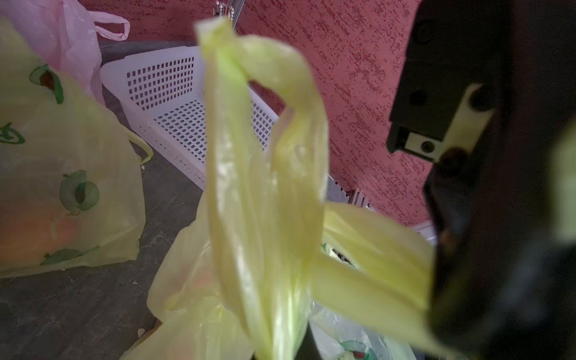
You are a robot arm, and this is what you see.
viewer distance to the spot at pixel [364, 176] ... 75.3 cm
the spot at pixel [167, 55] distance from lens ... 38.8 cm
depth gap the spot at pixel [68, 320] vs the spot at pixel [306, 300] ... 16.4 cm
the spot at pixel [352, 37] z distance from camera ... 58.0 cm
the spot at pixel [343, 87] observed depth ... 64.7 cm
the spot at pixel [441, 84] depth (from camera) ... 7.7 cm
